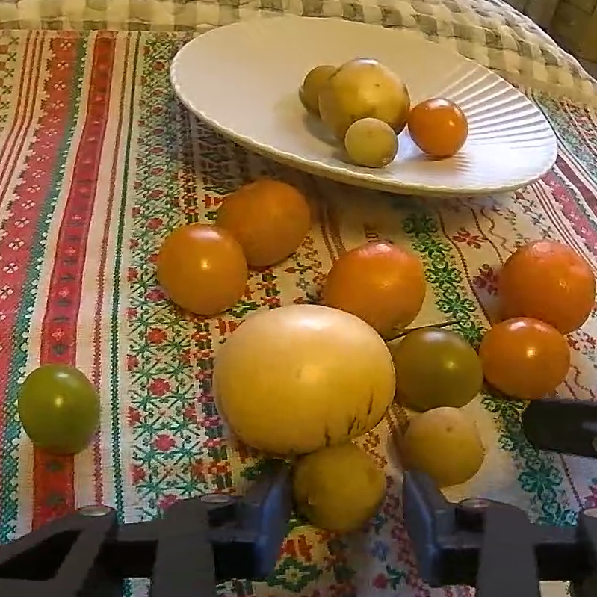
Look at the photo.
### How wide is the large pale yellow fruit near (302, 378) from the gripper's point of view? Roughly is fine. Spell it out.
Five centimetres

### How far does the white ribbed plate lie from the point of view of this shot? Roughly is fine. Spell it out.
Twenty-nine centimetres

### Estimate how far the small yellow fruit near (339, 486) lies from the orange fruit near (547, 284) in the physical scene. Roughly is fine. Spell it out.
Twelve centimetres

